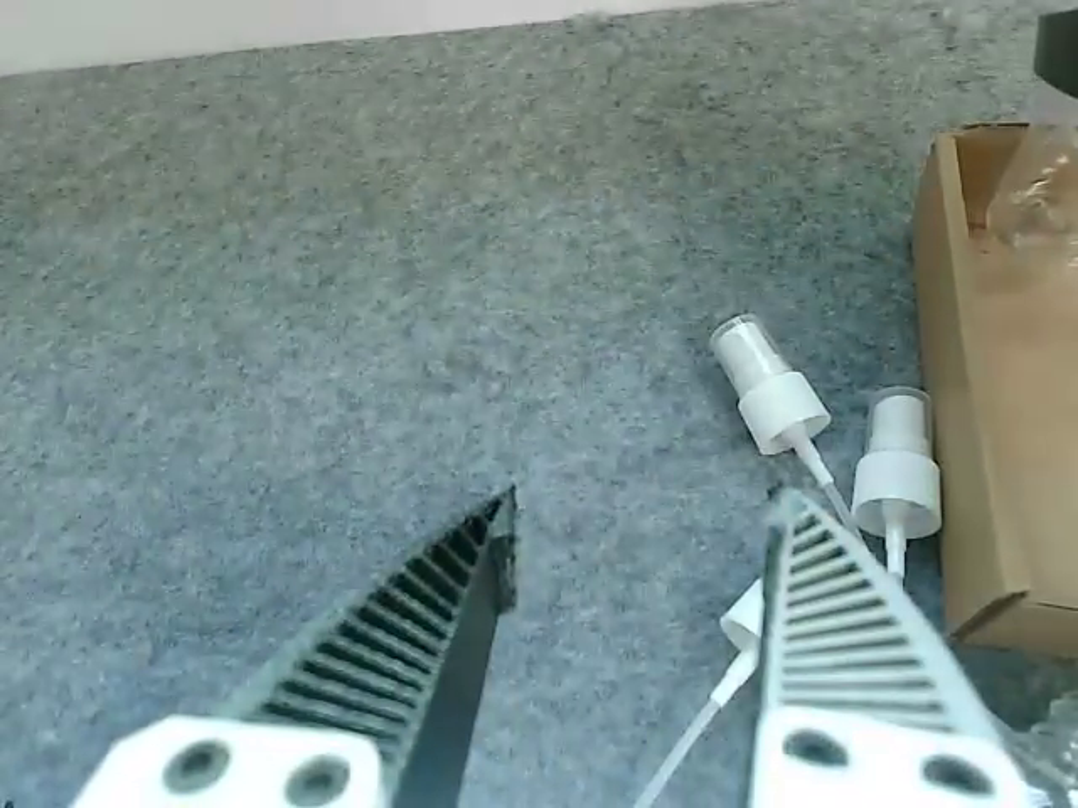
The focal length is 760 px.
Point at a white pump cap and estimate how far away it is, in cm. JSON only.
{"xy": [784, 413], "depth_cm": 22.5}
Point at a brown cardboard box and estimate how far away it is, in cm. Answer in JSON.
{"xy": [997, 318], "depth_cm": 24.9}
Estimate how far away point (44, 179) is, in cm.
35.6
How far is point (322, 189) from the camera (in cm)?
32.6
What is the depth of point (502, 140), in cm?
32.6
